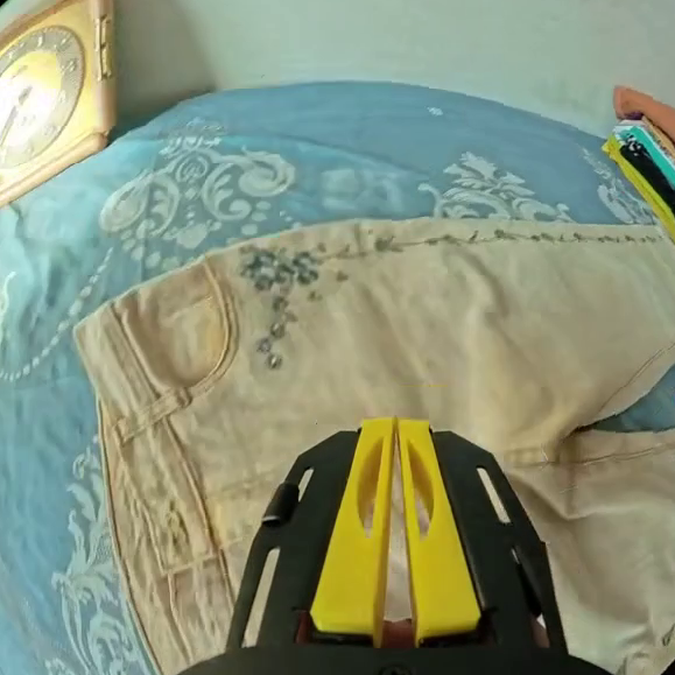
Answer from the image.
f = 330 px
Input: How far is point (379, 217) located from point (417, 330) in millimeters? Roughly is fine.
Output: About 195 mm.
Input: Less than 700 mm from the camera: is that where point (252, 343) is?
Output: Yes.
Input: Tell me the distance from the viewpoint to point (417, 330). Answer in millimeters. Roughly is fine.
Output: About 361 mm from the camera.
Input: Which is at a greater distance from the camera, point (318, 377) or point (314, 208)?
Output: It would be point (314, 208).
